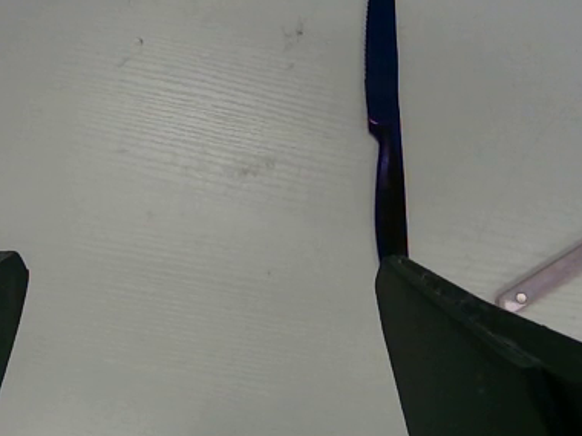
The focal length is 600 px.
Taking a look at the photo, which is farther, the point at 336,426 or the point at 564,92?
the point at 564,92

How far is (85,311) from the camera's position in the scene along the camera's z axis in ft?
1.09

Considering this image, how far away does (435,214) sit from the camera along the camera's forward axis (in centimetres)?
35.1

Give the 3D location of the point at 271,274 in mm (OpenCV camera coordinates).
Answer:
(-12, 32, 342)

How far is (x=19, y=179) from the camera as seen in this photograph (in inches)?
13.24

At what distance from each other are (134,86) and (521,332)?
295 mm

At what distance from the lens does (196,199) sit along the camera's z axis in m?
0.34

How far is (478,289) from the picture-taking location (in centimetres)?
34.9

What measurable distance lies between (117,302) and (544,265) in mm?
241

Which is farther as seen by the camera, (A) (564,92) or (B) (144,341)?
(A) (564,92)

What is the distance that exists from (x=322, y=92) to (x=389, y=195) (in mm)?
71

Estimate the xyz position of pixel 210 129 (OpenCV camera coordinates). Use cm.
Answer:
(-4.7, -5.2, 34.7)

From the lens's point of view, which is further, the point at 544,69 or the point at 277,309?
the point at 544,69

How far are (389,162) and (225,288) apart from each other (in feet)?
0.39

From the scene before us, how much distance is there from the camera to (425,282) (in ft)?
0.41

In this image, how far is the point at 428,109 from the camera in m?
0.36

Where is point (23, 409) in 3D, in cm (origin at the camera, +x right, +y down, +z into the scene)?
(-15.1, 10.8, 32.5)

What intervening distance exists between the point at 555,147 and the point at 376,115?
10.4 centimetres

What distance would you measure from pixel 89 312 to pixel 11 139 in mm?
113

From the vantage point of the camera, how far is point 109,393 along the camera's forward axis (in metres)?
0.33

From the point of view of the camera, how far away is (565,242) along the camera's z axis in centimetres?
35.4
